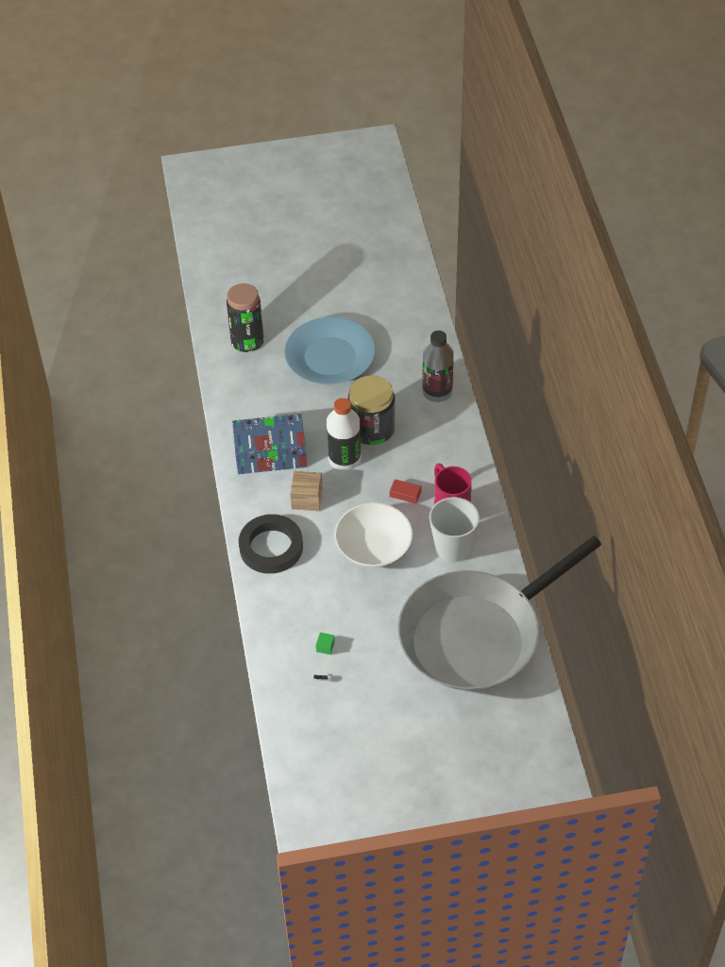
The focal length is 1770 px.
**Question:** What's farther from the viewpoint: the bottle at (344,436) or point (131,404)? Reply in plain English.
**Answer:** Of the bottle at (344,436) and point (131,404), the camera is farther from point (131,404).

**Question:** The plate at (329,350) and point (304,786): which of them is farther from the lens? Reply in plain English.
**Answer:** For the plate at (329,350) versus point (304,786), the deeper object is the plate at (329,350).

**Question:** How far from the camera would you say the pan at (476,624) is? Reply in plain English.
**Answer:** The pan at (476,624) lies at roughly 3.07 m from the camera.

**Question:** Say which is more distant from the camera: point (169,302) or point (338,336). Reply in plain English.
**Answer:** Of point (169,302) and point (338,336), the more distant from the viewpoint is point (169,302).

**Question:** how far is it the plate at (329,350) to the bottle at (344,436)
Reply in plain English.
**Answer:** As the crow flies, the plate at (329,350) to the bottle at (344,436) is 0.31 m.

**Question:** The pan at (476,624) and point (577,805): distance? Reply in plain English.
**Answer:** As the crow flies, the pan at (476,624) to point (577,805) is 0.66 m.

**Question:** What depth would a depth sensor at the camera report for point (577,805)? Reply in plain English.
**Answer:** Looking through the camera, point (577,805) is about 2.45 m away.

